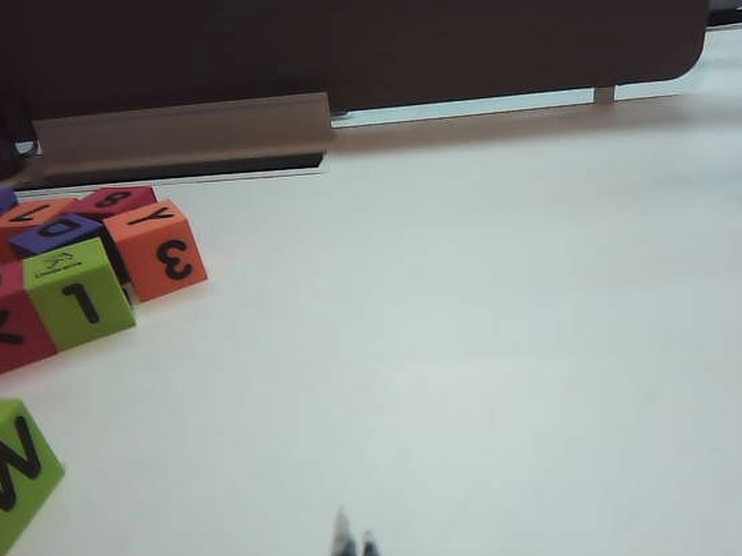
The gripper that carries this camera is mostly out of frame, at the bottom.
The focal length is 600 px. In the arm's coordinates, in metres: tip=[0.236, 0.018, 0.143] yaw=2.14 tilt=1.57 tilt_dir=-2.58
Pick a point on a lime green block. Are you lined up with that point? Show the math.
Lime green block: pixel (20, 468)
Going straight down, the gripper lands: below the image
Gap right in the image ≈ -0.183 m
Gap up in the image ≈ 0.131 m
Image right, in the arm's axes = (cos(yaw), sin(yaw)) = (cos(2.14), sin(2.14)) = (-0.539, 0.842)
Image up, in the arm's axes = (-sin(yaw), cos(yaw)) = (-0.842, -0.539)
Move = gap right · image right + gap up · image up = -0.183 · (-0.539, 0.842) + 0.131 · (-0.842, -0.539) = (-0.012, -0.225) m
New position = tip + move = (0.236, 0.018) + (-0.012, -0.225) = (0.224, -0.207) m
Length of the move = √((-0.012)² + (-0.225)²) = 0.225 m
Lined up (within 0.02 m)? 0.225 ≥ 0.02, so no
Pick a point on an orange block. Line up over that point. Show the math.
Orange block: pixel (153, 236)
Going straight down, the gripper lands: below the image
Gap right in the image ≈ -0.187 m
Gap up in the image ≈ 0.325 m
Image right, in the arm's axes = (cos(yaw), sin(yaw)) = (cos(2.14), sin(2.14)) = (-0.539, 0.842)
Image up, in the arm's axes = (-sin(yaw), cos(yaw)) = (-0.842, -0.539)
Move = gap right · image right + gap up · image up = -0.187 · (-0.539, 0.842) + 0.325 · (-0.842, -0.539) = (-0.173, -0.333) m
New position = tip + move = (0.236, 0.018) + (-0.173, -0.333) = (0.063, -0.315) m
Length of the move = √((-0.173)² + (-0.333)²) = 0.375 m
Lined up before the move (within 0.02 m)? 0.375 ≥ 0.02, so no
